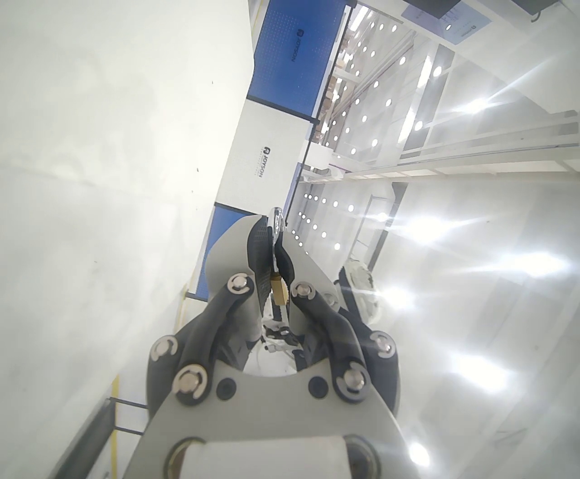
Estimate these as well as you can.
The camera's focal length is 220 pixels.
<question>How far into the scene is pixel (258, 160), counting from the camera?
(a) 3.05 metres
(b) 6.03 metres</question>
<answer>a</answer>
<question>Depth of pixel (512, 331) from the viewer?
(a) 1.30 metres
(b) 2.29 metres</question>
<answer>b</answer>
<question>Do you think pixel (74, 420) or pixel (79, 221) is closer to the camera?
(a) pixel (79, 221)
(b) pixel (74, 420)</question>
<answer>a</answer>
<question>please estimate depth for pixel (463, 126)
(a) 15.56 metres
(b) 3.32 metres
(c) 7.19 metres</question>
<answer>b</answer>
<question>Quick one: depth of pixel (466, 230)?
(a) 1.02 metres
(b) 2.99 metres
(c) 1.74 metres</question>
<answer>b</answer>
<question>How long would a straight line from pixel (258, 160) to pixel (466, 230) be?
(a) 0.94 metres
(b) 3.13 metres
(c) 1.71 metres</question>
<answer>b</answer>
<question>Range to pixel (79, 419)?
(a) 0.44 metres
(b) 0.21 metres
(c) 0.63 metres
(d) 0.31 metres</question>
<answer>b</answer>
